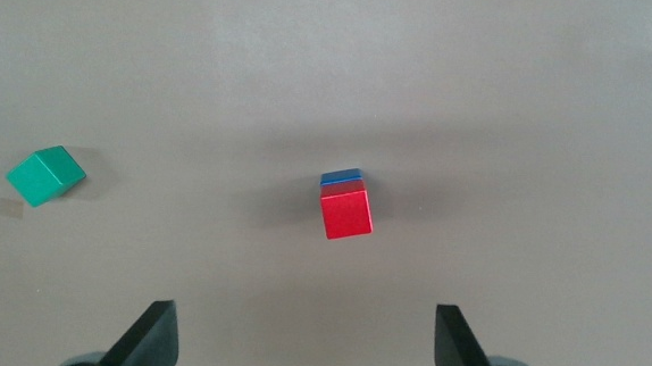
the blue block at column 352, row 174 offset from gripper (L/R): right by 0.030 meters
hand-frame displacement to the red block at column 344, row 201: right by 0.019 meters, then down by 0.027 meters, then forward by 0.301 meters
